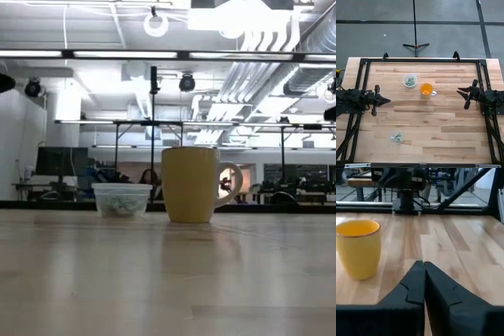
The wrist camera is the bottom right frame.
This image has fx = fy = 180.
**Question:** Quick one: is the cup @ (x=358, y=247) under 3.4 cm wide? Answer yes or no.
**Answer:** no

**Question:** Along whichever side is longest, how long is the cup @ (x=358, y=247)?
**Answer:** 12.0 cm

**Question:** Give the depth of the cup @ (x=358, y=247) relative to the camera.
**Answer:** 30.2 cm

